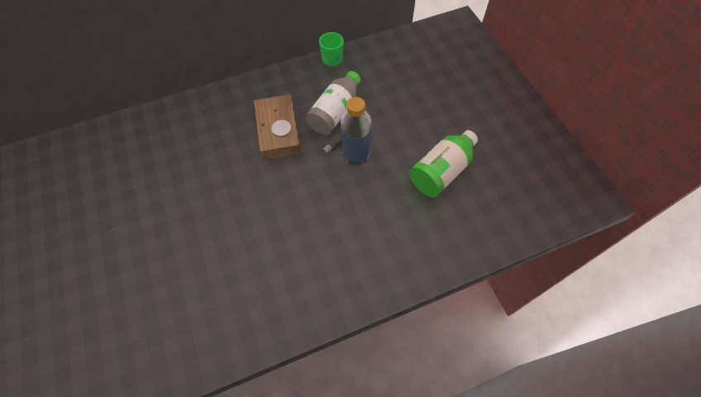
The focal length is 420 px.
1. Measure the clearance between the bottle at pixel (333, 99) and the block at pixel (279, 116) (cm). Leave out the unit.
2
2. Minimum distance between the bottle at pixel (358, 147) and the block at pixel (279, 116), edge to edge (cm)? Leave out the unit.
8
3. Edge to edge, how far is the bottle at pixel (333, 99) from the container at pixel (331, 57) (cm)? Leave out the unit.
6
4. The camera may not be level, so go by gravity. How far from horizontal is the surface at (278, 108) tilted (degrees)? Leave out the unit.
1
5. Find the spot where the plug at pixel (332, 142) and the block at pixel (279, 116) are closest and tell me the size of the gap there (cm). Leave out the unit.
4
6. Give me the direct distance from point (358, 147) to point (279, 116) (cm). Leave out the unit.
18
